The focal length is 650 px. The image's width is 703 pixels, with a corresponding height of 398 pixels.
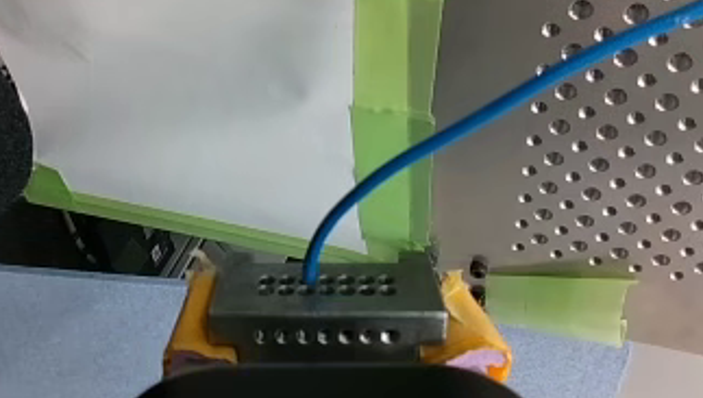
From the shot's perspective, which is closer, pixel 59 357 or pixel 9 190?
pixel 9 190

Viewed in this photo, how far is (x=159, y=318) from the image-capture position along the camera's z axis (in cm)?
47.1

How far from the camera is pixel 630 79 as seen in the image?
0.916 ft

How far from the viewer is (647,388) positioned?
446 millimetres

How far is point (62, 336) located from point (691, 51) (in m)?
0.464

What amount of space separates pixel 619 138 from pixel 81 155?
348 millimetres

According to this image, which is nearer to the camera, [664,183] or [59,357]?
[664,183]

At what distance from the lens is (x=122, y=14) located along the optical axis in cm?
35.3

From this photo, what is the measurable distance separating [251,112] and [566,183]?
0.559 ft

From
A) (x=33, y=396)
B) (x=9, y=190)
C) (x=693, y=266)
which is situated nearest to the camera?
(x=693, y=266)

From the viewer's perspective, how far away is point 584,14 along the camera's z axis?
26.8 cm

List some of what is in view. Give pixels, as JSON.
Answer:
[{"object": "thin blue cable", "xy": [458, 129]}, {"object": "drilled metal block", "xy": [373, 309]}]

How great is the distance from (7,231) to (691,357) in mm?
670

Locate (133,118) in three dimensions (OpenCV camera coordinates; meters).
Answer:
(-0.138, -0.051, 0.409)

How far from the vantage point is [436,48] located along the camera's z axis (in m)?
0.296

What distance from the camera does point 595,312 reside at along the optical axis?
383 mm

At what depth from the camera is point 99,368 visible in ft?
1.723

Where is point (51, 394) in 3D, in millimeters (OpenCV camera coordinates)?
(-265, 173, 566)
